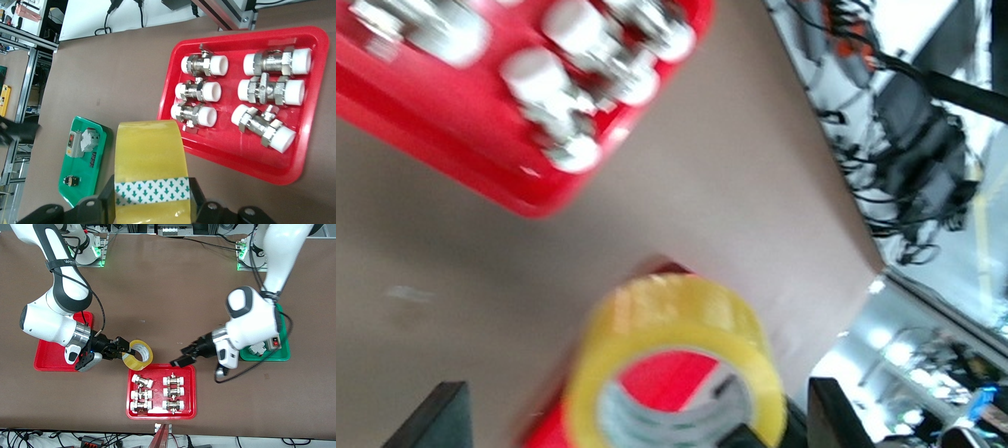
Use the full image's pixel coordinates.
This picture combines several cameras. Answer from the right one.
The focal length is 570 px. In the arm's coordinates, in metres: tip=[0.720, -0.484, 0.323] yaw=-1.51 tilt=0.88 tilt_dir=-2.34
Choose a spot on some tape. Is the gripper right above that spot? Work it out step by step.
Tape: at (644, 332)
Going straight down, the gripper lands at: (336, 30)
Error right in the picture ≈ 0.052 m
Error up in the picture ≈ -0.104 m
Picture right, in the arm's axes = (cos(yaw), sin(yaw)) = (cos(-1.51), sin(-1.51)) = (0.061, -0.998)
Picture up, in the arm's axes = (-sin(yaw), cos(yaw)) = (0.998, 0.061)
Move = error right × picture right + error up × picture up = 0.052 × (0.061, -0.998) + (-0.104) × (0.998, 0.061) = (-0.101, -0.058) m
Target = tip + move = (0.720, -0.484) + (-0.101, -0.058) = (0.619, -0.542) m
Length of the move = √((-0.101)² + (-0.058)²) = 0.116 m
Lined up (within 0.02 m)? 0.116 ≥ 0.02, so no
